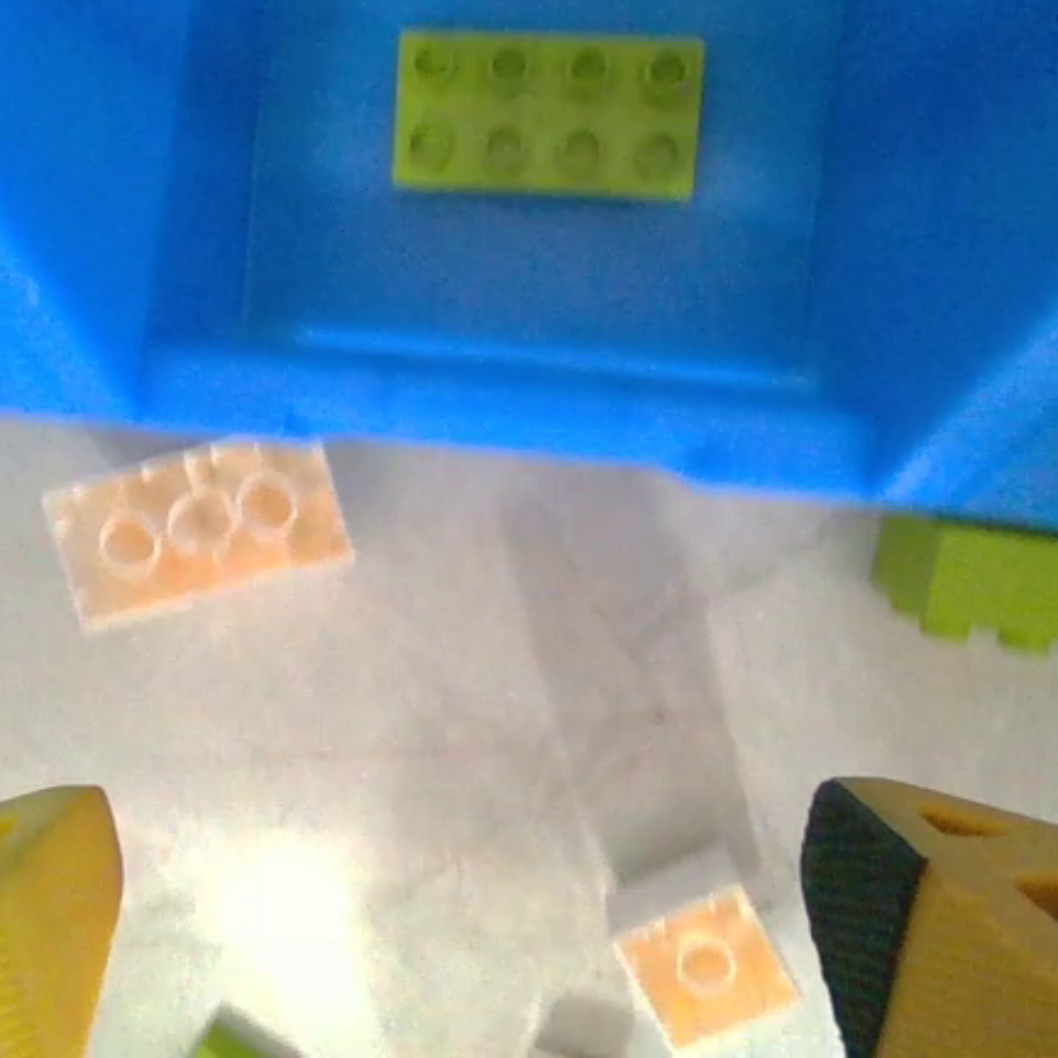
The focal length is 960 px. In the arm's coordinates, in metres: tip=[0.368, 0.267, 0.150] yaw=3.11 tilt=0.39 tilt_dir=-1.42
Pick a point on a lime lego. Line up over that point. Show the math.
Lime lego: pixel (548, 118)
Where the gripper would land: (501, 582)
Offset right in the image ≈ 0.011 m
Offset up in the image ≈ 0.102 m
Image right, in the arm's axes = (cos(yaw), sin(yaw)) = (cos(3.11), sin(3.11)) = (-1.000, 0.032)
Image up, in the arm's axes = (-sin(yaw), cos(yaw)) = (-0.032, -1.000)
Move = offset right × image right + offset up × image up = 0.011 × (-1.000, 0.032) + 0.102 × (-0.032, -1.000) = (-0.014, -0.102) m
Target = tip + move = (0.368, 0.267) + (-0.014, -0.102) = (0.354, 0.165) m
Distance to move = √((-0.014)² + (-0.102)²) = 0.103 m
Lined up to begin with (within 0.02 m)? 0.103 ≥ 0.02, so no
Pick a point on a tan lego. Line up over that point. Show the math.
Tan lego: pixel (194, 531)
Where the gripper would land: (501, 582)
Offset right in the image ≈ -0.068 m
Offset up in the image ≈ 0.015 m
Image right, in the arm's axes = (cos(yaw), sin(yaw)) = (cos(3.11), sin(3.11)) = (-1.000, 0.032)
Image up, in the arm's axes = (-sin(yaw), cos(yaw)) = (-0.032, -1.000)
Move = offset right × image right + offset up × image up = -0.068 × (-1.000, 0.032) + 0.015 × (-0.032, -1.000) = (0.068, -0.017) m
Target = tip + move = (0.368, 0.267) + (0.068, -0.017) = (0.436, 0.250) m
Distance to move = √(0.068² + (-0.017)²) = 0.070 m
Lined up to begin with (within 0.02 m)? 0.070 ≥ 0.02, so no
